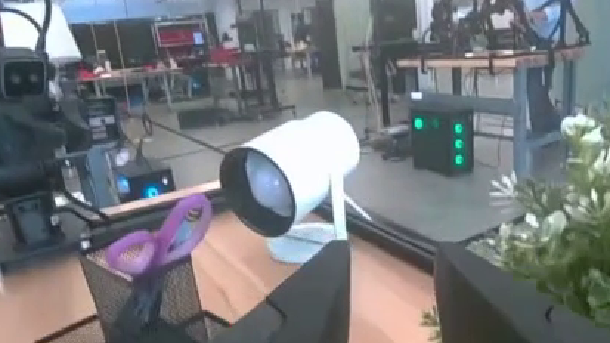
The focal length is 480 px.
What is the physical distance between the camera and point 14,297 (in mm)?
576

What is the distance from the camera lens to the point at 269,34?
5.125 meters

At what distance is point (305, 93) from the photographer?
5191 millimetres

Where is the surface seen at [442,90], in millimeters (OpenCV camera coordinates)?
(1276, -744, 4362)

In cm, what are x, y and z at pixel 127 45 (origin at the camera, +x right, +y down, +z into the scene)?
(-173.2, -124.2, 493.6)

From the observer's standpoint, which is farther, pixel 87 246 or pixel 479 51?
pixel 479 51

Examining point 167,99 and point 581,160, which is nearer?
point 581,160

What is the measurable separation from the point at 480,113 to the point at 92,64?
3696 mm

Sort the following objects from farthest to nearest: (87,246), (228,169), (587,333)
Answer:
(87,246), (228,169), (587,333)

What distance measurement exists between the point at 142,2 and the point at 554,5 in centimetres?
378.6

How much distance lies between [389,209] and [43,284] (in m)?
2.882

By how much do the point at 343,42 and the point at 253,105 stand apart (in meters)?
1.163

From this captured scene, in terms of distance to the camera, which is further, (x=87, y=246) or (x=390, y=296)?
(x=87, y=246)

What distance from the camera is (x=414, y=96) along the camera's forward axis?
14.758 feet

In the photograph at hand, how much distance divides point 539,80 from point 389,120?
5.624 ft

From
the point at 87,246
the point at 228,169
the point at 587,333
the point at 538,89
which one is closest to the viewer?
the point at 587,333

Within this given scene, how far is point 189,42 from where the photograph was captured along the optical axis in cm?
505.5

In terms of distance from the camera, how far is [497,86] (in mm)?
3791

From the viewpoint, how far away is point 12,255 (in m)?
0.663

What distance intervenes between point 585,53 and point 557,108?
47.4 centimetres

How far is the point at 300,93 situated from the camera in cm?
518.8

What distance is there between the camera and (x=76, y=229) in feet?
2.409

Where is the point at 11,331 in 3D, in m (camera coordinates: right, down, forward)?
(-0.292, 0.161, 0.496)
